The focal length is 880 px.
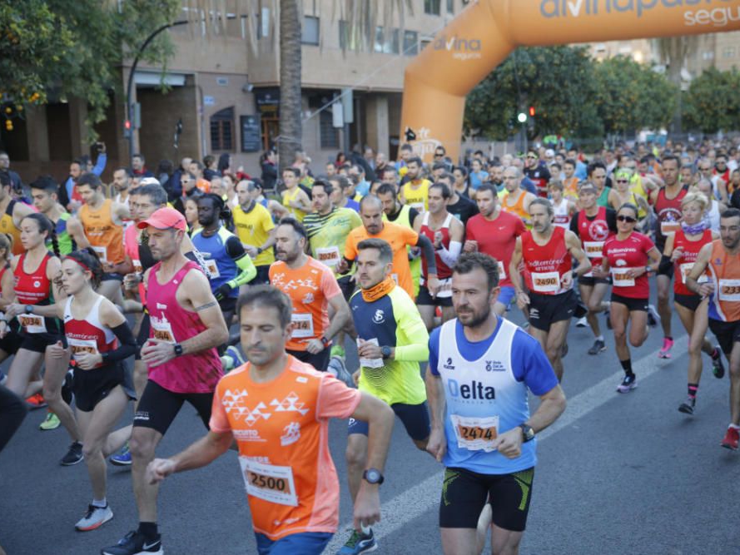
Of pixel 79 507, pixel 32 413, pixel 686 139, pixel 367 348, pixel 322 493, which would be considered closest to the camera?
pixel 322 493

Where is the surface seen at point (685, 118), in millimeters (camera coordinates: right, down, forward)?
(24995, -12597, 69596)

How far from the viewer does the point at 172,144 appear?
33.4 metres

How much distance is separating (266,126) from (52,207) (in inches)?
1092

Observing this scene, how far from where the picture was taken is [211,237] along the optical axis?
809cm

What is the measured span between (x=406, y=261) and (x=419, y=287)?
44.5 inches

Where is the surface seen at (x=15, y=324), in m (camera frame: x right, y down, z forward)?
(-2.98, 0.39, 7.48)

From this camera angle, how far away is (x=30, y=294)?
6.97 m

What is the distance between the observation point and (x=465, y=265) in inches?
160

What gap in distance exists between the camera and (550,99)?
1470 inches

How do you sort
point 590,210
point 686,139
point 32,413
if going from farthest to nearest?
point 686,139 > point 590,210 > point 32,413

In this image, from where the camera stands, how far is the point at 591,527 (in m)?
5.33

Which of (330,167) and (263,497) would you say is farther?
(330,167)

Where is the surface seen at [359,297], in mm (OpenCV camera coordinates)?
(-69, 128, 5682)

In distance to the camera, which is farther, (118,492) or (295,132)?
(295,132)

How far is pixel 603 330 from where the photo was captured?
11.1 meters

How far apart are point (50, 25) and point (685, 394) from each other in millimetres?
11775

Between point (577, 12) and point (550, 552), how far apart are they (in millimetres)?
12666

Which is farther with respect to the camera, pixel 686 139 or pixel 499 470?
pixel 686 139

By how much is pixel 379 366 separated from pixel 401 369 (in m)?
0.15

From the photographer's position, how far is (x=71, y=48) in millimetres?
16484

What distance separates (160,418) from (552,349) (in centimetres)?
388

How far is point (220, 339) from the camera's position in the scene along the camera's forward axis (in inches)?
205
